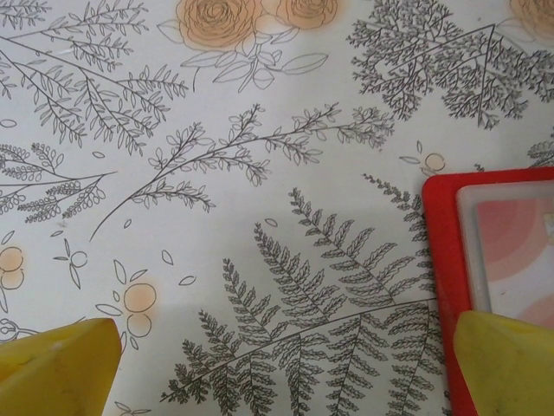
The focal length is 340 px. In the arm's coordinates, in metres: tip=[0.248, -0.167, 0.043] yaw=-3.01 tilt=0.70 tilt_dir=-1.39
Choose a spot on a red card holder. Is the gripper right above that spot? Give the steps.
Red card holder: pixel (441, 188)
Spot straight below the gripper: (289, 323)
Gap right in the image: about 0.057 m
Gap up in the image: about 0.046 m
Image right, in the arm's axes = (cos(yaw), sin(yaw)) = (cos(-3.01), sin(-3.01)) = (-0.991, -0.131)
Image up, in the arm's axes = (-sin(yaw), cos(yaw)) = (0.131, -0.991)
Move = gap right * image right + gap up * image up = 0.057 * (-0.991, -0.131) + 0.046 * (0.131, -0.991) = (-0.050, -0.053) m
New position = tip + move = (0.248, -0.167) + (-0.050, -0.053) = (0.198, -0.220) m
Length of the move = sqrt((-0.050)^2 + (-0.053)^2) = 0.073 m
Lined up (within 0.02 m)? 0.073 >= 0.02, so no
